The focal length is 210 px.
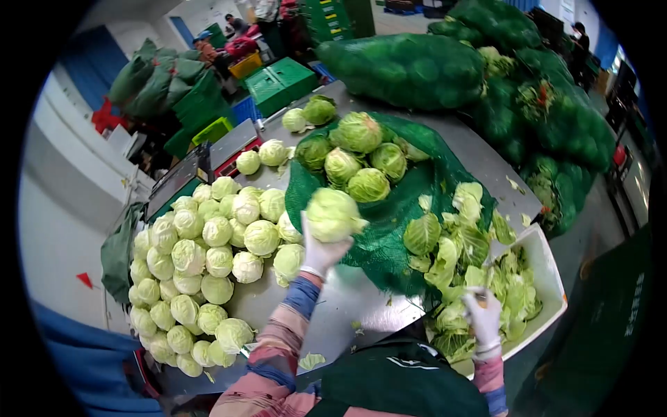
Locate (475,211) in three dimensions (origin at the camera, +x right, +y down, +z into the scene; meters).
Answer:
(0.424, -0.003, 0.584)

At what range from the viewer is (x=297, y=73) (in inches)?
47.68

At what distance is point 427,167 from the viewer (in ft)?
2.37

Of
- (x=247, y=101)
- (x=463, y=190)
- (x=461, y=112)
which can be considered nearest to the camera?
(x=463, y=190)

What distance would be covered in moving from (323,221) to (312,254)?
0.09 m

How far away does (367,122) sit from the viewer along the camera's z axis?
0.63m

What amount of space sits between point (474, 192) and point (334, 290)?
56.7 cm

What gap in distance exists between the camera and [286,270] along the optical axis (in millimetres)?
618

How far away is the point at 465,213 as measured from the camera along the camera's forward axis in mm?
601

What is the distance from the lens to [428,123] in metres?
0.90

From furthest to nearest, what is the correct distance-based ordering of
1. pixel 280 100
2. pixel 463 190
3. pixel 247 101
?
pixel 247 101
pixel 280 100
pixel 463 190

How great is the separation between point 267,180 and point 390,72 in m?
0.73

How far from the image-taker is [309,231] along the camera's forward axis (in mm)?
464

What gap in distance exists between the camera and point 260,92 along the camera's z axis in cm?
121.7

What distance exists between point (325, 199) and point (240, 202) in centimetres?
40.8

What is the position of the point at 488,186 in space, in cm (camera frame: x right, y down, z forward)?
(56.4, -10.0, 67.7)

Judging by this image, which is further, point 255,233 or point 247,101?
point 247,101

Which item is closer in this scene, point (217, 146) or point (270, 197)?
point (270, 197)

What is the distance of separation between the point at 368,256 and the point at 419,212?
0.27 m

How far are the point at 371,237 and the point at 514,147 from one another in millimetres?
833

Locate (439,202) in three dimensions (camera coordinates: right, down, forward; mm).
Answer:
(331, -35, 676)

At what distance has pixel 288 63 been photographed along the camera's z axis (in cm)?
133.2

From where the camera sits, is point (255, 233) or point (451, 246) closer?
point (451, 246)
